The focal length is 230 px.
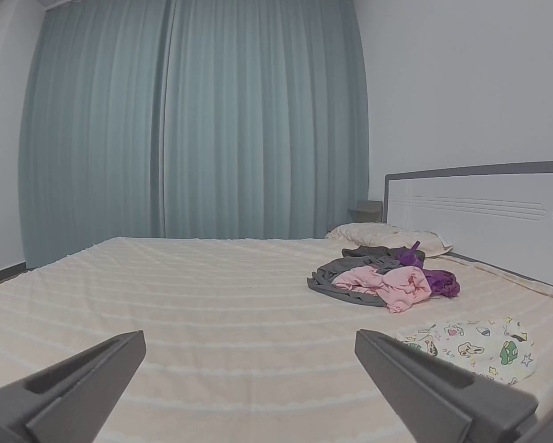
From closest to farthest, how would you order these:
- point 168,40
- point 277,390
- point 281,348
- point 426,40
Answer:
point 277,390, point 281,348, point 426,40, point 168,40

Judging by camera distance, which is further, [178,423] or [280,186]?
[280,186]

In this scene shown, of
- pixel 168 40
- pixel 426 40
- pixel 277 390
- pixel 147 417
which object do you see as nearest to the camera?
pixel 147 417

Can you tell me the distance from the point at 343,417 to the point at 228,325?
31.9 centimetres

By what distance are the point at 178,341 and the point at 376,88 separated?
7.063ft

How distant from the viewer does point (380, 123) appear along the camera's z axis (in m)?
1.736

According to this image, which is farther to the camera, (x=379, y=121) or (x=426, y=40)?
(x=379, y=121)

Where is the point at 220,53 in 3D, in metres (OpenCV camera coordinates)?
(-0.430, -1.404, 1.631)

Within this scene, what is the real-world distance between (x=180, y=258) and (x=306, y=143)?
1.347m

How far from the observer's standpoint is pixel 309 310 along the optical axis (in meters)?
0.587

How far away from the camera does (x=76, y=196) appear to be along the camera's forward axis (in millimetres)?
1535

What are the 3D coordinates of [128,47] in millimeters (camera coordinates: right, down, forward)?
(-1259, -1557, 1472)

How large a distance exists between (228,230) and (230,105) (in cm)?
99.7

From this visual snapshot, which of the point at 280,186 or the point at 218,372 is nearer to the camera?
the point at 218,372

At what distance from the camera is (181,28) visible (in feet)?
5.052

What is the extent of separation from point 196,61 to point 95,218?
1573 mm

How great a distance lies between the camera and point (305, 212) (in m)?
1.892

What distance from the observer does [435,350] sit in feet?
1.115

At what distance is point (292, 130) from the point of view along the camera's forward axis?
180.5 centimetres

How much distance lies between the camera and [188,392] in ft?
0.952

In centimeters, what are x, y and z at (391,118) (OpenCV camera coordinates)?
(88.1, -76.4, 158.6)

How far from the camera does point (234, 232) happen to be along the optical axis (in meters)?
1.809

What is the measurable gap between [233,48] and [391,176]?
1.633 meters
